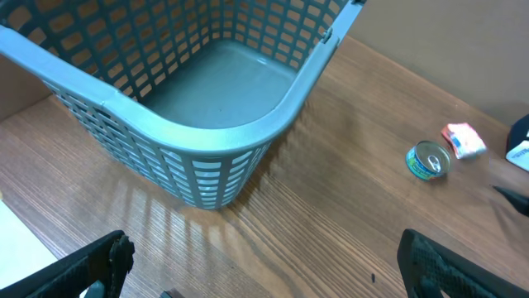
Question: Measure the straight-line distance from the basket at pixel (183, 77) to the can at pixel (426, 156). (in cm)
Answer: The can at pixel (426, 156) lies at a distance from the basket at pixel (183, 77) of about 49.6 centimeters.

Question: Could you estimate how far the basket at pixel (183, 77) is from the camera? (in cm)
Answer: In this image, the depth of the basket at pixel (183, 77) is roughly 51.8 centimeters.

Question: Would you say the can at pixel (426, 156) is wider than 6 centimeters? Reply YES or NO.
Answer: YES

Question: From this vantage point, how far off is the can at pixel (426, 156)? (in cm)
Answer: From the viewpoint of this photo, the can at pixel (426, 156) is 51.5 centimeters away.

